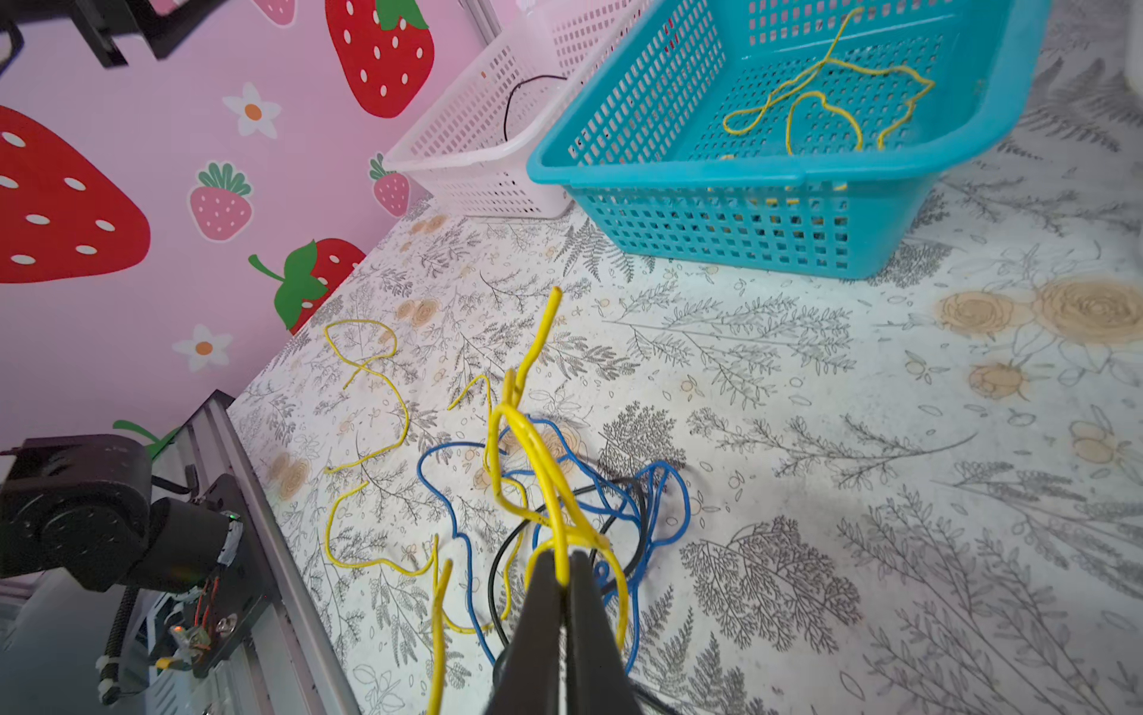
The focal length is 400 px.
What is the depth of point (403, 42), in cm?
65.8
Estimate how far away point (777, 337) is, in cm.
25.3
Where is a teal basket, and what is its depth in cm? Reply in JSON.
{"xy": [815, 212], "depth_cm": 20.7}
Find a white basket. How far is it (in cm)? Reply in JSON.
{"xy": [525, 53], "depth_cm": 60.7}
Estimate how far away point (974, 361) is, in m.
0.200
